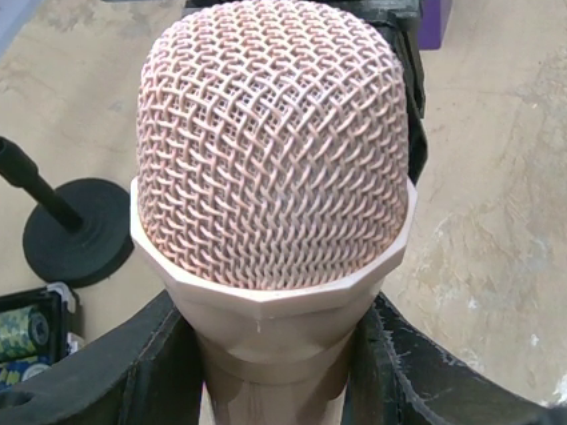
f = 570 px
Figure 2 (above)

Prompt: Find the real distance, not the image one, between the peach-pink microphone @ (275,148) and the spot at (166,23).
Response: ~64.3 centimeters.

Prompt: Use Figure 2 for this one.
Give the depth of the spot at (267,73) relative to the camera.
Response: ~7.9 centimeters.

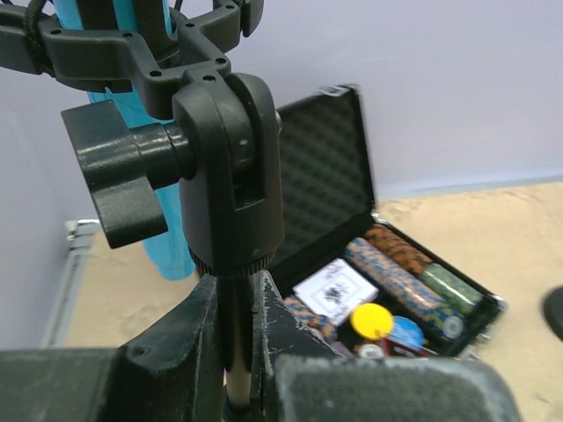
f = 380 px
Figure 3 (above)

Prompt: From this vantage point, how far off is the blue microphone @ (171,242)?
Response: ~19.8 centimeters.

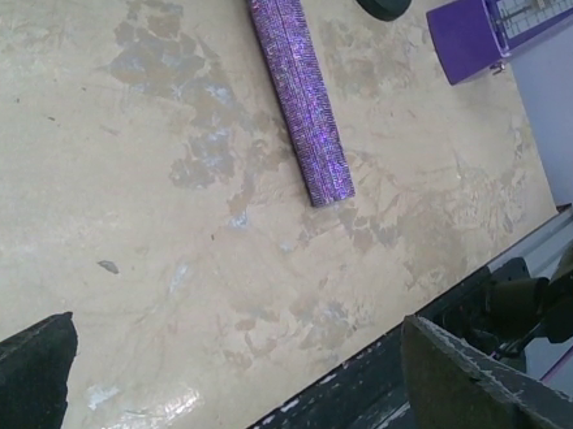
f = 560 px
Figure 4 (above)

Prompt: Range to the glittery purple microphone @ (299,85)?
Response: ~45.5 centimeters.

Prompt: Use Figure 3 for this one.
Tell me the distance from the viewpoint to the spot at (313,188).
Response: ~53.3 centimeters.

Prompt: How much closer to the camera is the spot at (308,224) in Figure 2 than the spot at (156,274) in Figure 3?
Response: 47.5 centimeters.

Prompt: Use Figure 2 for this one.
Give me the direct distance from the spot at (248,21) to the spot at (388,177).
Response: ~3.2 centimeters.

